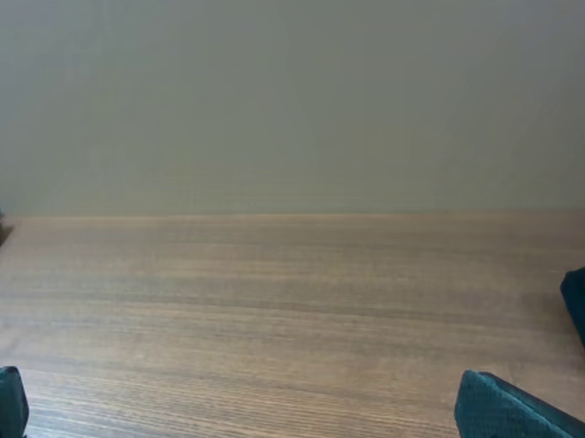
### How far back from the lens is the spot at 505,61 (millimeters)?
515 mm

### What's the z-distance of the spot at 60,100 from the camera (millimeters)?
631 mm

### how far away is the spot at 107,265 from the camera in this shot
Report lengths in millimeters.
552 mm

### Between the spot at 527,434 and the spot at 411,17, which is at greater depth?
The spot at 411,17

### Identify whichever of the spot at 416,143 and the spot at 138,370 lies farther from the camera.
The spot at 416,143

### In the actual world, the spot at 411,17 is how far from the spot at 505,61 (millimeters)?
114 mm

